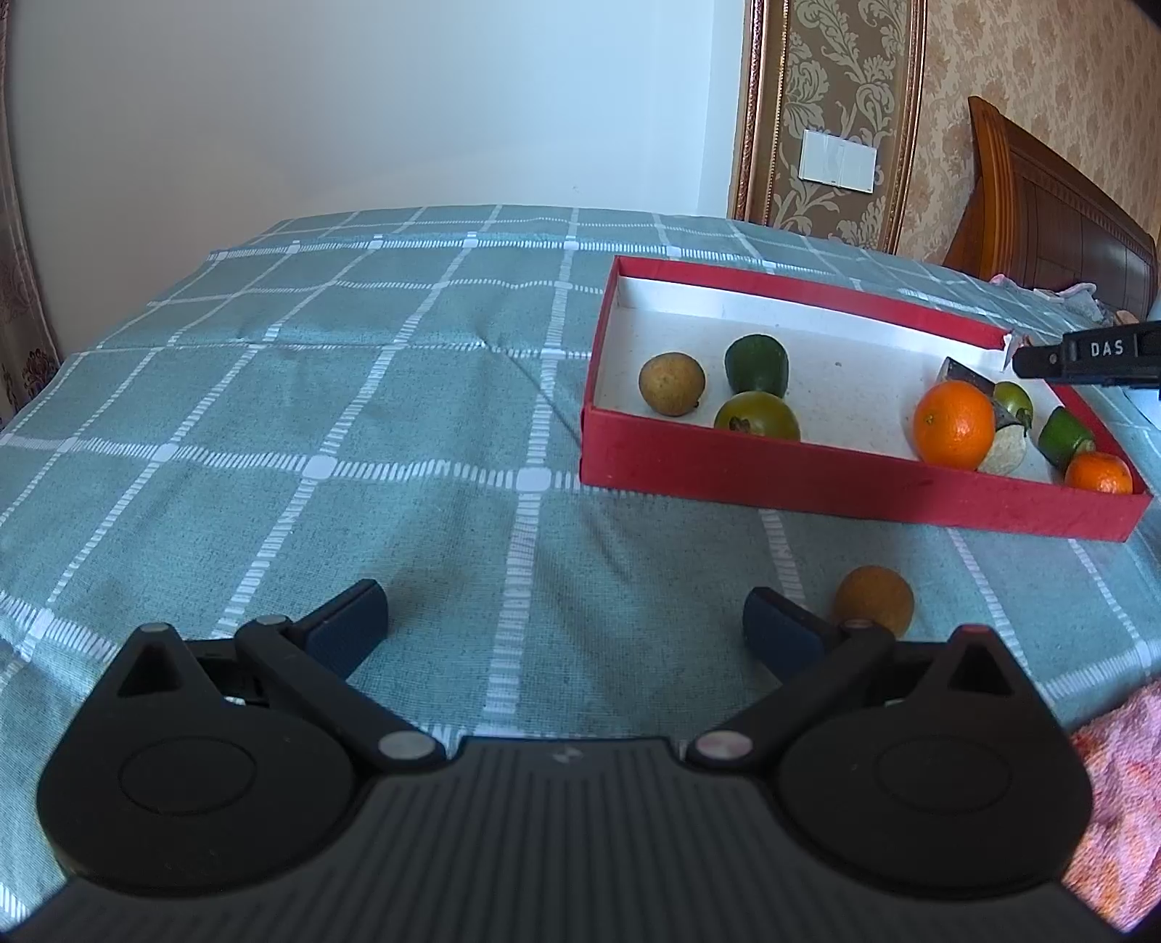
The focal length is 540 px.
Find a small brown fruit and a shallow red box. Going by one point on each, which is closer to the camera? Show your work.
Small brown fruit: at (671, 381), depth ≈ 22.2 cm
Shallow red box: at (864, 469), depth ≈ 17.1 cm
Comparison: 17.1 < 22.2
Closer: shallow red box
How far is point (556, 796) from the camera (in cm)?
5.2
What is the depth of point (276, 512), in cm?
18.2
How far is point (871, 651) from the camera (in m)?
0.08
